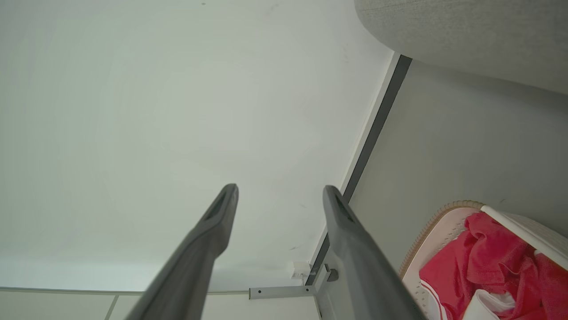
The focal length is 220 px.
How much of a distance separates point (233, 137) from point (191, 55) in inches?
9.74

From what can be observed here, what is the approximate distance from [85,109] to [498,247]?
94.4 centimetres

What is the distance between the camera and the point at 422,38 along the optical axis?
0.25 metres

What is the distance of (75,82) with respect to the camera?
54.3 cm

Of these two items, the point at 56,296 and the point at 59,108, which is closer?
the point at 59,108

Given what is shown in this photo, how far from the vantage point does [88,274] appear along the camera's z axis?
37.78 inches

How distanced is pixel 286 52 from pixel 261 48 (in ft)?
0.22

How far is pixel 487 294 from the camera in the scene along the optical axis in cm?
27.9

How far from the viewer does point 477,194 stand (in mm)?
432

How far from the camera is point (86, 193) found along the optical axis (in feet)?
2.39

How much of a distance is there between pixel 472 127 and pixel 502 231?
0.907 feet

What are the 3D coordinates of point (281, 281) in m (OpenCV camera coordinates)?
(-0.016, 0.575, 1.186)

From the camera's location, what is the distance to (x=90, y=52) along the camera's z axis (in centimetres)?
51.2

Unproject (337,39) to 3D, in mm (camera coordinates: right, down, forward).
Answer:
(144, -370, 574)

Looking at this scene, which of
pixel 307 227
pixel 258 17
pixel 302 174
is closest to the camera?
pixel 258 17

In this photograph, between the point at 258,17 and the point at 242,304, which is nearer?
the point at 258,17

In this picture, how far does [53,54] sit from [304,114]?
675 mm

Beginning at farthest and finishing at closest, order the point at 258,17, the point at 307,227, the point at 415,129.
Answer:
the point at 307,227 > the point at 415,129 > the point at 258,17

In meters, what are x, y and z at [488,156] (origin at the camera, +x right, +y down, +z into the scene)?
(0.409, -0.041, 0.416)

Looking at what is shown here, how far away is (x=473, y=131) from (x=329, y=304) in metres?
0.91

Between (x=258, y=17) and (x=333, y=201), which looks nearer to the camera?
(x=333, y=201)

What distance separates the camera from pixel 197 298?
0.219ft

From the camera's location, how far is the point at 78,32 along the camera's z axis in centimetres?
48.5
